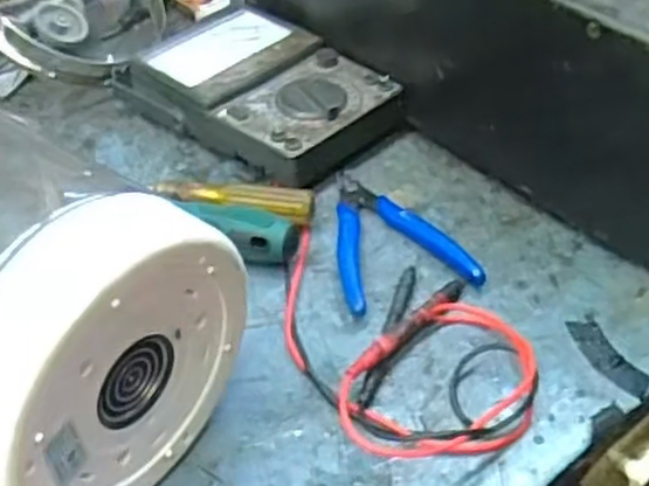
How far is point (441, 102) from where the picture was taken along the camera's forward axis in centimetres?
56.8

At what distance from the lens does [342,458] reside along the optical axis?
427mm

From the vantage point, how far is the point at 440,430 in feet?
1.444

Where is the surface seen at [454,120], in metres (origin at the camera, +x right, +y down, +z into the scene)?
(0.085, -0.080, 0.568)

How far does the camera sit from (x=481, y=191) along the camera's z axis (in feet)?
1.864

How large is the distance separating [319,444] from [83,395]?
0.455 feet

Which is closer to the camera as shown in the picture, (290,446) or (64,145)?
(290,446)

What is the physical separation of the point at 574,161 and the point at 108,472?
1.030 ft

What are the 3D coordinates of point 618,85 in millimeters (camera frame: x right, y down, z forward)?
(153, -82, 456)

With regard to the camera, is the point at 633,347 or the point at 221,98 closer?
the point at 633,347

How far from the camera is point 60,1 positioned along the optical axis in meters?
0.693

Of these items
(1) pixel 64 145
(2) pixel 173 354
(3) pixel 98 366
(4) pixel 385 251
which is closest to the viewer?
(3) pixel 98 366

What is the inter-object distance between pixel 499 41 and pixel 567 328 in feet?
0.555

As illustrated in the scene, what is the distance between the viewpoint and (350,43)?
1.990 ft

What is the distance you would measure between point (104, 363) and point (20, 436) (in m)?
0.047

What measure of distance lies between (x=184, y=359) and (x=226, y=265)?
0.049m

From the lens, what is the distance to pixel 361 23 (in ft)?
1.929

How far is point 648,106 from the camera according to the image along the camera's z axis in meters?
0.445

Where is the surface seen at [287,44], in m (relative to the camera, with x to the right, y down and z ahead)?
(-0.027, -0.141, 0.611)

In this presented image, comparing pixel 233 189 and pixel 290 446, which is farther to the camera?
pixel 233 189

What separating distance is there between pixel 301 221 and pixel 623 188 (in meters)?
0.185

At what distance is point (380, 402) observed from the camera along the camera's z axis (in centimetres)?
44.9

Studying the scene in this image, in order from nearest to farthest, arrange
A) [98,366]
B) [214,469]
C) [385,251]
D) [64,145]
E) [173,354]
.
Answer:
[98,366] → [173,354] → [214,469] → [385,251] → [64,145]
